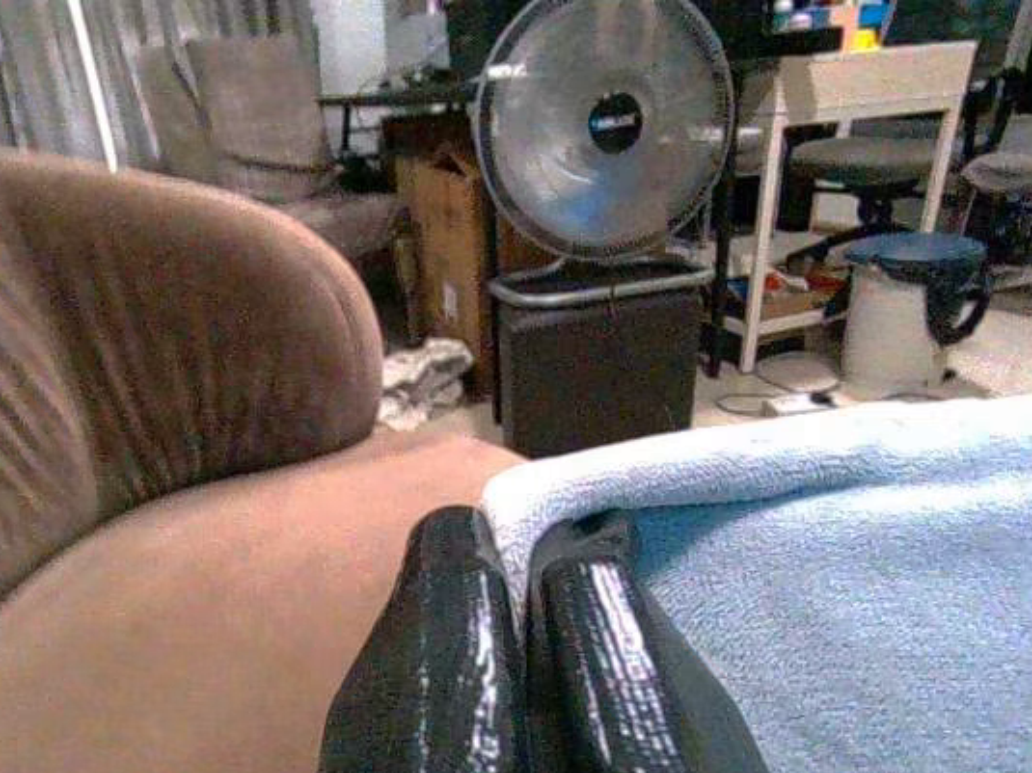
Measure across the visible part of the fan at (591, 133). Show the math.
Actual size ≈ 43.5 cm
Edges: (475, 133), (730, 133)
Size in pixels = 730 − 475 = 255 px
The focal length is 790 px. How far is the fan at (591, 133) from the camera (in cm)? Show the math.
Distance = focal length × actual size ÷ size in pixels = 790 × 43.5 ÷ 255 = 134.8 cm
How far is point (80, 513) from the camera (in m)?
0.69
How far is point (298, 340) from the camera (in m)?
0.77
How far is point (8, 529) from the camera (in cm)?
62.0
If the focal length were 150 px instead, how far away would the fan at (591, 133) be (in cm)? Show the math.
Distance = focal length × actual size ÷ size in pixels = 150 × 43.5 ÷ 255 = 25.6 cm
